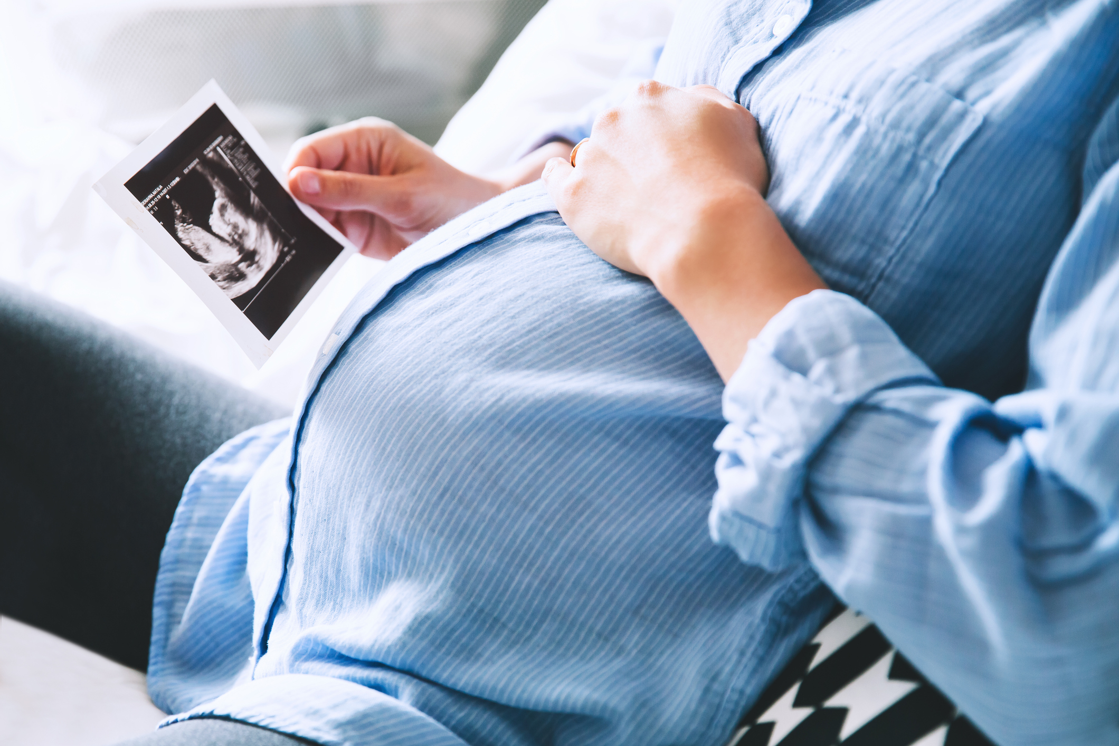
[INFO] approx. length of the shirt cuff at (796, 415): 13.0 centimeters
